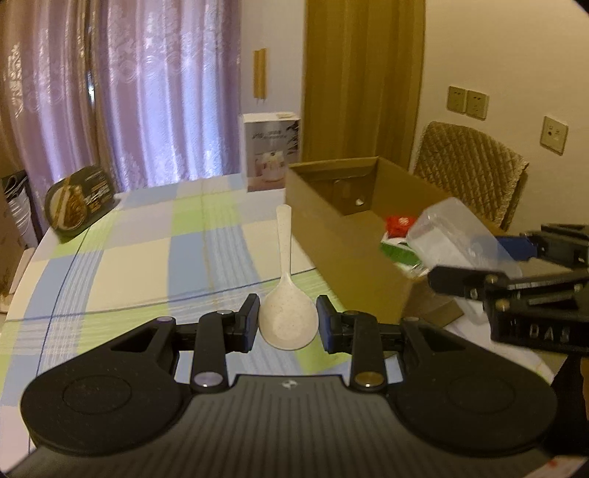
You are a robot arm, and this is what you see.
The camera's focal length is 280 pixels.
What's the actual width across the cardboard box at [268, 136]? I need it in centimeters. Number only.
14.1
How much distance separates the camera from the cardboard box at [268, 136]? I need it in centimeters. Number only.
61.6
